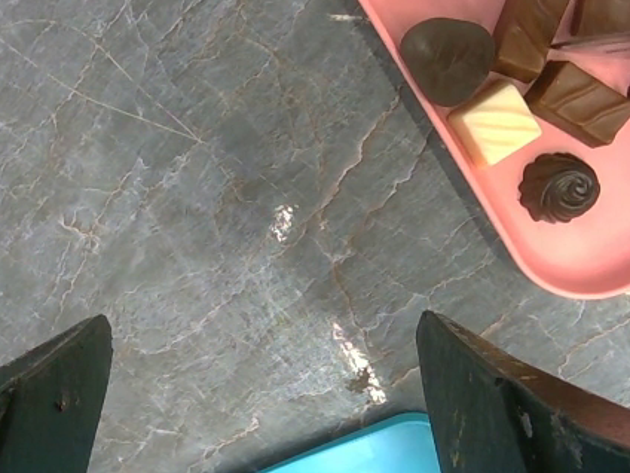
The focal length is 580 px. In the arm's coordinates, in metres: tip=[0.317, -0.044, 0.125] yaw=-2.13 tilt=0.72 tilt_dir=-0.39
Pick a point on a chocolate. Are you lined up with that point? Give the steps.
Chocolate: at (447, 52)
Spot straight below the gripper: (305, 252)
Gap right in the image: about 0.055 m
Gap up in the image: about 0.079 m
Image right, in the arm's axes = (cos(yaw), sin(yaw)) = (cos(-2.13), sin(-2.13)) = (-0.531, -0.848)
Image up, in the arm's axes = (-sin(yaw), cos(yaw)) = (0.848, -0.531)
Move = gap right * image right + gap up * image up = 0.055 * (-0.531, -0.848) + 0.079 * (0.848, -0.531) = (0.038, -0.089) m
Goal = tip + move = (0.317, -0.044) + (0.038, -0.089) = (0.355, -0.133) m
Distance to move = sqrt(0.038^2 + (-0.089)^2) = 0.097 m
Lined up (within 0.02 m)? 0.097 >= 0.02, so no
